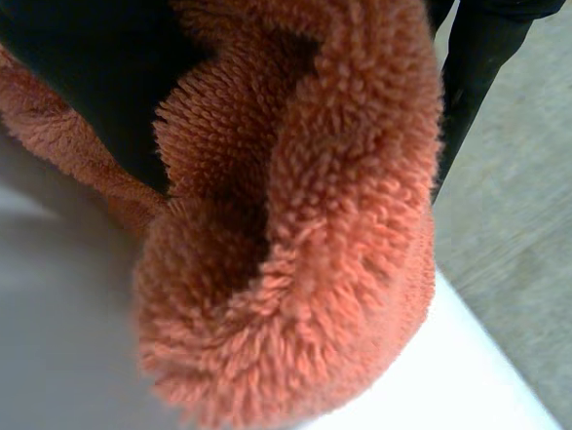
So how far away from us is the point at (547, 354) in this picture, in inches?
19.9 inches
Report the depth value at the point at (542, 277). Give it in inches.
20.7 inches
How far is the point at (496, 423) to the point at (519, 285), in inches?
12.0 inches
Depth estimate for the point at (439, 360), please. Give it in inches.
11.6 inches
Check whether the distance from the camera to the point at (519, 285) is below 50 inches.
yep
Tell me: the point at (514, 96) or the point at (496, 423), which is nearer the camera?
the point at (496, 423)
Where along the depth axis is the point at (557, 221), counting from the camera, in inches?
20.7 inches
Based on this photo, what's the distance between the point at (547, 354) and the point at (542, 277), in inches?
4.0 inches
